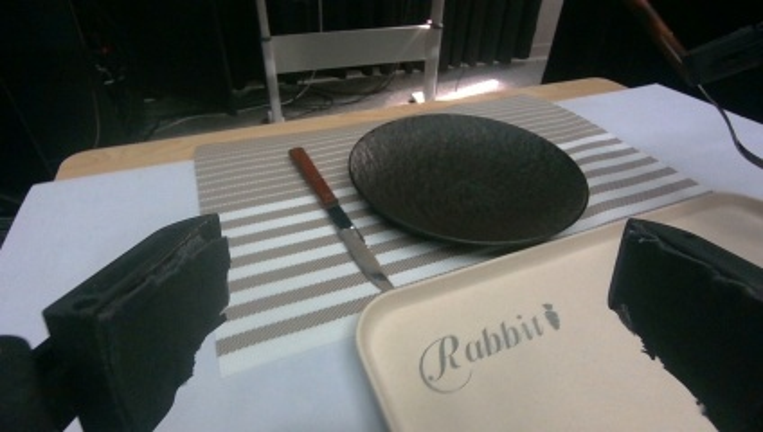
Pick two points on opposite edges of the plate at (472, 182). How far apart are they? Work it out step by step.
Actual span ~ 20.2 cm
Opposite edges: (349, 159), (587, 199)
Span in pixels = sqrt((587 - 349)**2 + (199 - 159)**2) = 241 px
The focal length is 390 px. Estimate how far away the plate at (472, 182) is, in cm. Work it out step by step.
Distance = focal length * actual span / span in pixels = 390 * 20.2 / 241 = 32.7 cm
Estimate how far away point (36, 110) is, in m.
1.066
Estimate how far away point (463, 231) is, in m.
0.293
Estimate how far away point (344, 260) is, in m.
0.286
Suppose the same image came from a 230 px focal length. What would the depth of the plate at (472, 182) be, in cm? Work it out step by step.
Distance = focal length * actual span / span in pixels = 230 * 20.2 / 241 = 19.3 cm
